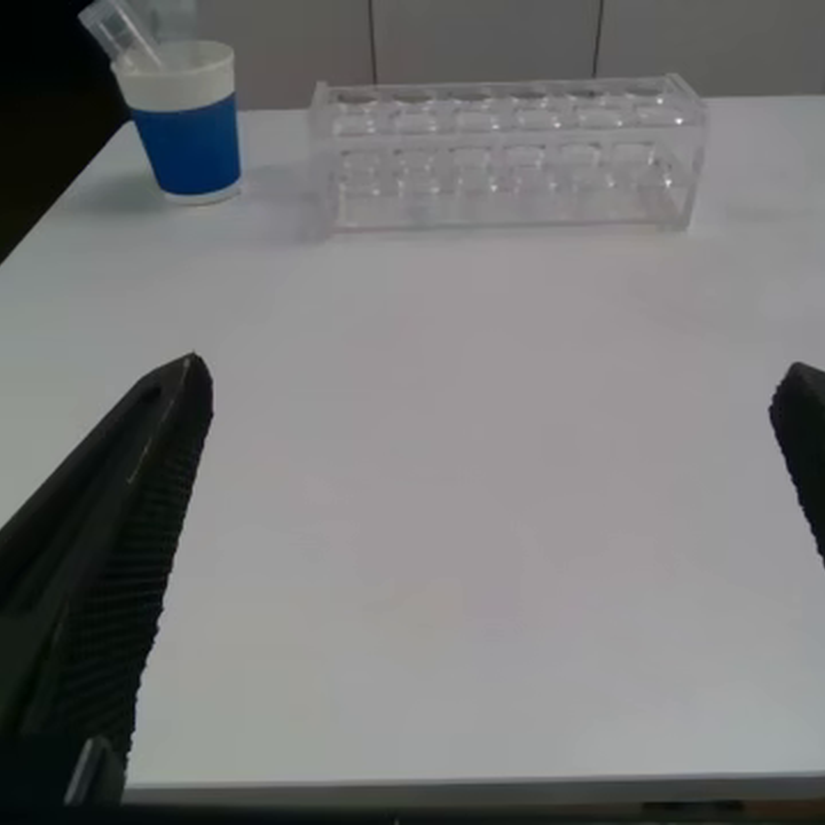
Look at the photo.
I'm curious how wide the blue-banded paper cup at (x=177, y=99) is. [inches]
~2.5 in.
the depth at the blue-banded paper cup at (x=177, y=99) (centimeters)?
~46.6 cm.
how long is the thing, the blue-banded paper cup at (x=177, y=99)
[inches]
~4.1 in.
